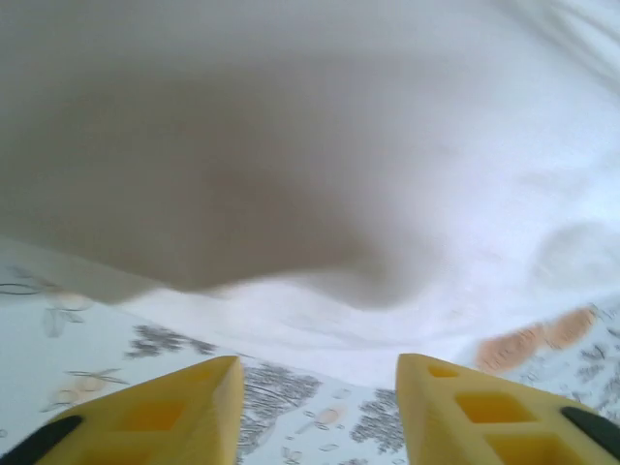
TCP to the white cloth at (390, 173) along tool axis: 4.9 cm
the white cloth left/right of gripper: Right
